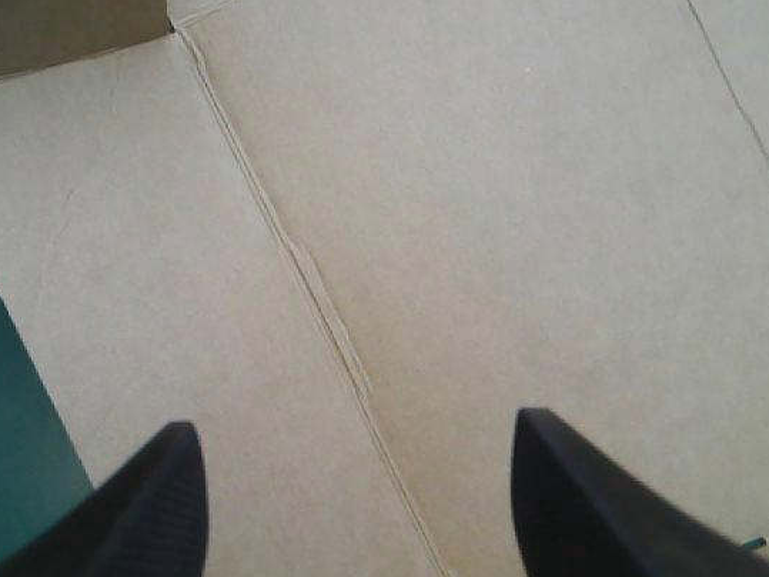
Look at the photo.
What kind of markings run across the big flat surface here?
Long diagonal crease lines run across it, and one of them is raised and wrinkled.
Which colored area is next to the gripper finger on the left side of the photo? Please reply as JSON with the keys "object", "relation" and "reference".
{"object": "dark green area", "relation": "next to", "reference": "left gripper finger"}
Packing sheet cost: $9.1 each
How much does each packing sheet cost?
$9.1 each
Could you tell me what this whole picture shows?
It is a close view of a large, flat, tan cardboard surface filling most of the frame. Two dark, blurry gripper fingers reach in from the bottom, and there are patches of dark green at the lower left and lower right edges.
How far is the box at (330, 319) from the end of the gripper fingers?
About 0.162 m.
